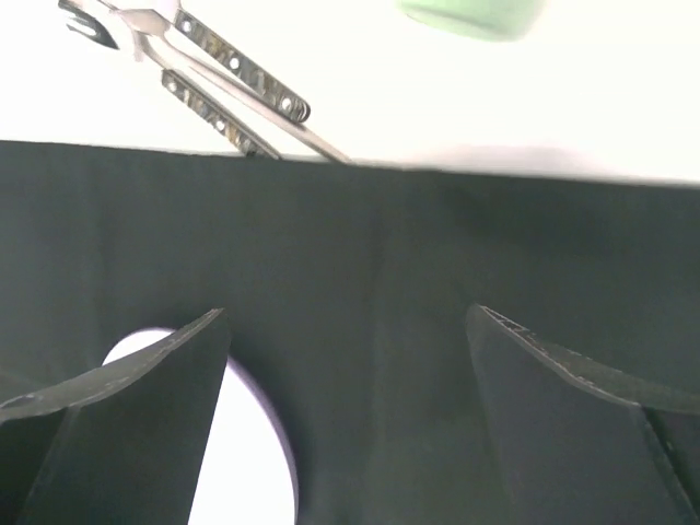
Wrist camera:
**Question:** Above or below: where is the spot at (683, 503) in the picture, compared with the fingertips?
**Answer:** Below.

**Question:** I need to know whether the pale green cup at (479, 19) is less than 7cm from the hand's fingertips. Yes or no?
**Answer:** No.

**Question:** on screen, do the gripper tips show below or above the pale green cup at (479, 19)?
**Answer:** Below.

